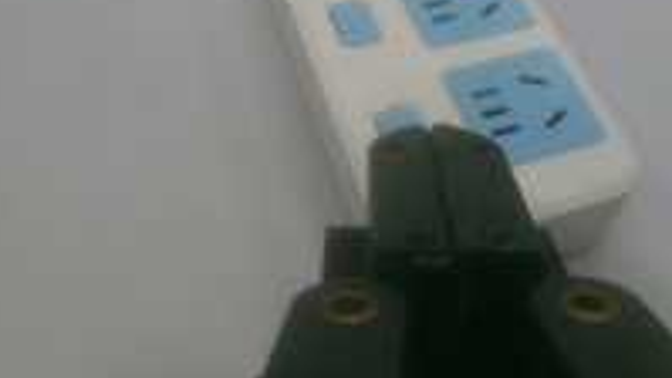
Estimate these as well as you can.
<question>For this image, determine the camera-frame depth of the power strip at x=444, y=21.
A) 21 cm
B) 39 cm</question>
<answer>A</answer>
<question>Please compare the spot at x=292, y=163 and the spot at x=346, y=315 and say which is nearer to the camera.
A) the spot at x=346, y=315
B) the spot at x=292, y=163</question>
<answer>A</answer>
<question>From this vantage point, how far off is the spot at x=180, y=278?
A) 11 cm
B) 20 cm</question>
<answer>B</answer>
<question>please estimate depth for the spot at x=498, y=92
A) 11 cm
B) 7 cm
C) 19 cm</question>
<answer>C</answer>
